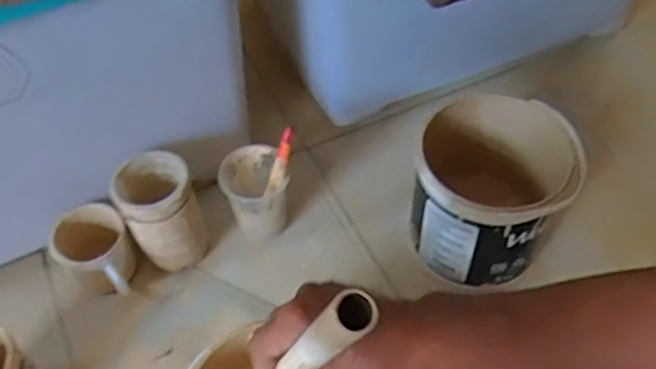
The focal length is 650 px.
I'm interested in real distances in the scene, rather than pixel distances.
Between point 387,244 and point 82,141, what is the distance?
16.87 inches

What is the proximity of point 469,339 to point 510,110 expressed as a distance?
17.92 inches

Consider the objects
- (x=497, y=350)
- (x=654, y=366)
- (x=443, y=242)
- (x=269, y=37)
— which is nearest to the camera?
(x=654, y=366)

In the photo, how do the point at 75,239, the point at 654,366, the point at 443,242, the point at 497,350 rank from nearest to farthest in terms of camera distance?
the point at 654,366 < the point at 497,350 < the point at 443,242 < the point at 75,239

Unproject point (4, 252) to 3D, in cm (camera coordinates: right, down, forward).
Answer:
(-42.9, 9.1, 86.7)

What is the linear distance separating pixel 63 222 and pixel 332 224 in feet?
1.16

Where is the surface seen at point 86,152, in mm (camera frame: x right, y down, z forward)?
(-309, -40, 836)

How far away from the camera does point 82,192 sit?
0.86 meters

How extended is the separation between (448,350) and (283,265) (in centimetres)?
45.8

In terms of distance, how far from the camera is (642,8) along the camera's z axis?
1257 millimetres

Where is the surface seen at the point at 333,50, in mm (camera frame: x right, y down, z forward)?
(8, -195, 957)

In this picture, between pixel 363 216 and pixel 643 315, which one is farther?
pixel 363 216

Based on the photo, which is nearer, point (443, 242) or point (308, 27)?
point (443, 242)

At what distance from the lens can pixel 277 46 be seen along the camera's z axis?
3.606 ft

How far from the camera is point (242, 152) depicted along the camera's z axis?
0.85m

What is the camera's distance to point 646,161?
3.348ft

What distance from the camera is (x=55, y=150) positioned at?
814mm

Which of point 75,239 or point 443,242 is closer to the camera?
point 443,242

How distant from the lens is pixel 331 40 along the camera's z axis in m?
0.94

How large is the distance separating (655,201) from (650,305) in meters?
0.73

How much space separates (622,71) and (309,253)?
555 millimetres

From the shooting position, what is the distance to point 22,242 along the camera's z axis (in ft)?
2.85

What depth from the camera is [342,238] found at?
2.929 ft
